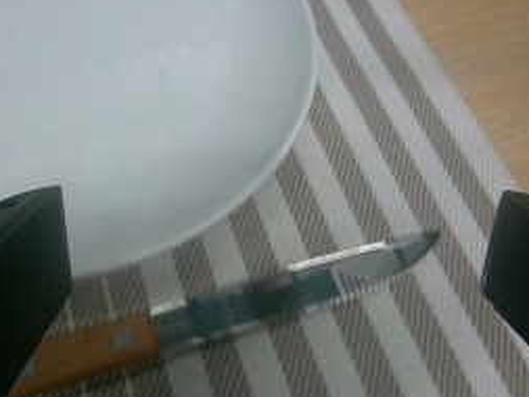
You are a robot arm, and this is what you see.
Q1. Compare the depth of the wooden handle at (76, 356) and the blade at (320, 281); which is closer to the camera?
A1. the wooden handle

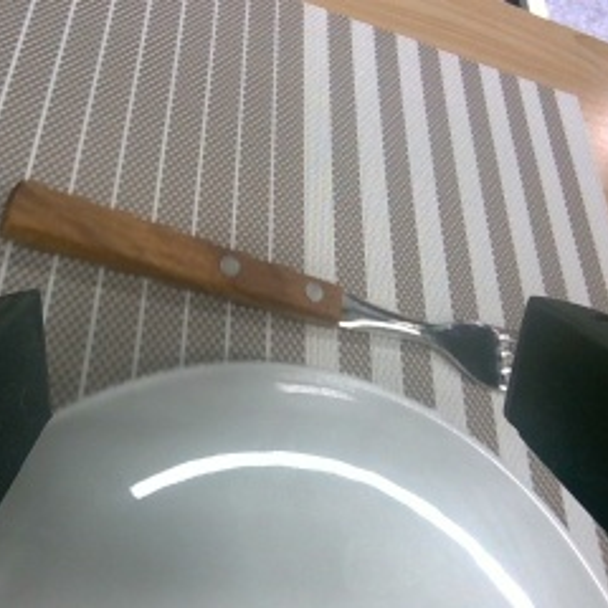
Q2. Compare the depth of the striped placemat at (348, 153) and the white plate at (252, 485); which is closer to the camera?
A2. the white plate

